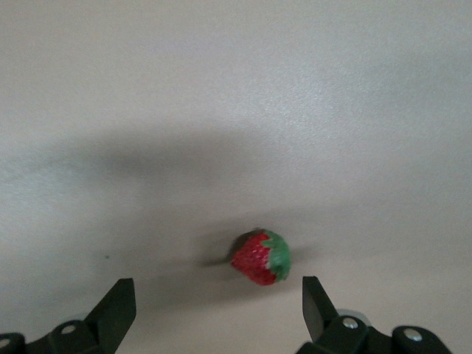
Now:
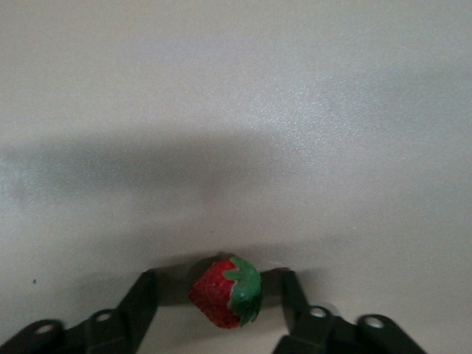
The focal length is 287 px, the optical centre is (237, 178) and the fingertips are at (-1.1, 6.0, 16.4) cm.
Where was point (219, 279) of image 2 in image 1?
[258, 247]
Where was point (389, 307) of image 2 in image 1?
[388, 266]
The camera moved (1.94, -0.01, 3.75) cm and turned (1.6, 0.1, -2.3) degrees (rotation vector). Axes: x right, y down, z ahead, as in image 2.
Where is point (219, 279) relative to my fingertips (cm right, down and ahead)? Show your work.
Match in image 1: (258, 247)
Lens distortion: small
With the camera's turn undone = (258, 247) rotated by (-1.6, -0.1, 2.3) degrees = (255, 256)
Disparity in x = 255 - 219 = 36 px
Pixels from centre = 255 - 237 = 18 px
Depth = (focal length * move right - pixels from centre * move ahead) / disparity = (287 * 1.94 - 18 * 3.75) / 36 = (556.78 - 67.5) / 36 = 489.28 / 36 = 13.6 cm
Right of the camera = (x - centre x) * depth / focal length = (219 - 237) * 13.6 / 287 = -0.9 cm
Down from the camera = (y - centre y) * depth / focal length = (279 - 178) * 13.6 / 287 = 4.8 cm
Offset = (right, down, depth) - fingertips = (-0.9, 4.8, 13.6) - (-1.1, 6.0, 16.4) = (0.2, -1.2, -2.8) cm
Between the fingers? maybe
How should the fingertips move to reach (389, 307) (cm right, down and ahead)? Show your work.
Match in image 1: (388, 266)
Lens distortion: small
With the camera's turn undone = (388, 266) rotated by (-1.6, -0.1, 2.3) degrees = (385, 281)
Disparity in y = 281 - 307 = -26 px
Pixels from centre = 281 - 178 = 103 px
Depth = (focal length * move down - pixels from centre * move ahead) / disparity = (287 * (-0.01) - 103 * 3.75) / (-26) = (-2.87 - 386.25) / (-26) = -389.12 / (-26) = 15.0 cm
Right of the camera ~ 8.1 cm
Down from the camera ~ 6.9 cm
Offset = (right, down, depth) - fingertips = (8.1, 6.9, 15.0) - (-1.1, 6.0, 16.4) = (9.2, 0.9, -1.4) cm
Between the fingers? no
